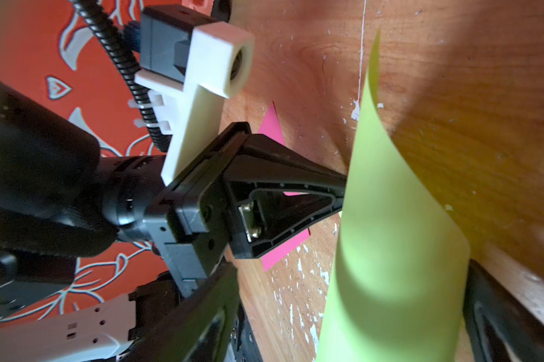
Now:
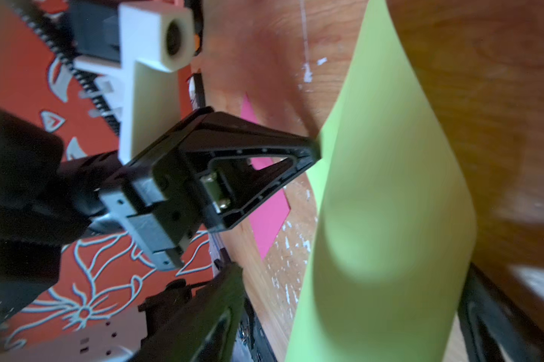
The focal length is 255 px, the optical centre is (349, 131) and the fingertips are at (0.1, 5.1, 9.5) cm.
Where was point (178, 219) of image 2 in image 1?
[212, 248]
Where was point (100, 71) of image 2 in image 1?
[160, 89]
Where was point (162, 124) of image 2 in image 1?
[202, 141]
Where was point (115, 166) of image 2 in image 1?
[152, 178]
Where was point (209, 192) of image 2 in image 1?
[244, 220]
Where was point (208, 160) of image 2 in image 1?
[250, 190]
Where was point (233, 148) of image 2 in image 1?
[276, 181]
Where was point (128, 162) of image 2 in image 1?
[170, 183]
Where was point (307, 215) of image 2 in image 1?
[330, 248]
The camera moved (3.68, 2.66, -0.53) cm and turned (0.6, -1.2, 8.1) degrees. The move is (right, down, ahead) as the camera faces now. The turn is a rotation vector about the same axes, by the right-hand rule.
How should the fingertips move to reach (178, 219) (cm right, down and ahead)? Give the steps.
Match in image 1: (212, 248)
Lens distortion: small
Corrected for the turn = (212, 248) rotated by (-0.6, 1.2, -8.1) degrees = (236, 268)
Disparity in x = 236 − 178 = 58 px
Pixels from centre = 236 − 349 = -113 px
Depth = (focal length × move right − pixels from centre × move ahead) / disparity = (255 × 3.68 − (-113) × (-0.53)) / 58 = (938.4 − 59.89) / 58 = 878.51 / 58 = 15.1 cm
Right of the camera ≈ -10.1 cm
Down from the camera ≈ 4.9 cm
From the fingertips = (right, down, depth) − fingertips = (-10.1, 4.9, 15.1) − (0.1, 5.1, 9.5) = (-10.2, -0.2, 5.6) cm
Would closing now pinch that exact spot? no
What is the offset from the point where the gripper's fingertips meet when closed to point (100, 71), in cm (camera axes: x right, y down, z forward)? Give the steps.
Match in image 1: (160, 89)
Lens distortion: small
Corrected for the turn = (160, 89) rotated by (-0.6, 1.2, -8.1) degrees = (165, 119)
Disparity in x = 165 − 100 = 65 px
Pixels from centre = 165 − 349 = -184 px
Depth = (focal length × move right − pixels from centre × move ahead) / disparity = (255 × 3.68 − (-184) × (-0.53)) / 65 = (938.4 − 97.52) / 65 = 840.88 / 65 = 12.9 cm
Right of the camera ≈ -12.6 cm
Down from the camera ≈ -2.8 cm
From the fingertips = (right, down, depth) − fingertips = (-12.6, -2.8, 12.9) − (0.1, 5.1, 9.5) = (-12.7, -7.9, 3.4) cm
Would closing now pinch that exact spot? no
